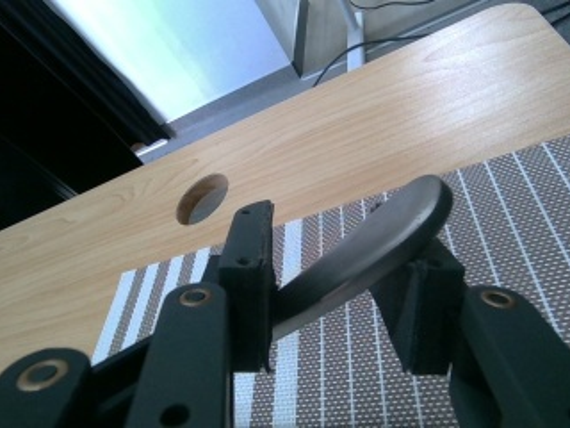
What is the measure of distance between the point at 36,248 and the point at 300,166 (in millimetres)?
312

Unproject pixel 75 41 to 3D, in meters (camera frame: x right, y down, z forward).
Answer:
(-0.889, -0.731, 1.644)

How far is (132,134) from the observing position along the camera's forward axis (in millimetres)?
1975

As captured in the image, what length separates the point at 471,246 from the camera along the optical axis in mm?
166

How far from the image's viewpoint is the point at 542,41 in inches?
8.59

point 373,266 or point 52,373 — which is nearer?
point 52,373

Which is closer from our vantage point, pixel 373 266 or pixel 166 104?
pixel 373 266

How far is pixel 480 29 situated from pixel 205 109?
5.658 ft

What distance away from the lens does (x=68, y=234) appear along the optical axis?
15.12 inches

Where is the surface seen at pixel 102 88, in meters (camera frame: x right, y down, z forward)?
(-0.842, -0.580, 1.787)

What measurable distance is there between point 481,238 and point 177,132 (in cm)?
196.5

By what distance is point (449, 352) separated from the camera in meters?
0.077

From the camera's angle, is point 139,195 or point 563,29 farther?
point 563,29

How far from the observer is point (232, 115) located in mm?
1794

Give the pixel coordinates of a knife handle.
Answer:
(367, 248)

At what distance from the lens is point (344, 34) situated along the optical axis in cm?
167.6

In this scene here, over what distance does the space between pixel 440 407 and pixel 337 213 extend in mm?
110

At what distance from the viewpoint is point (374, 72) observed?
0.285 m
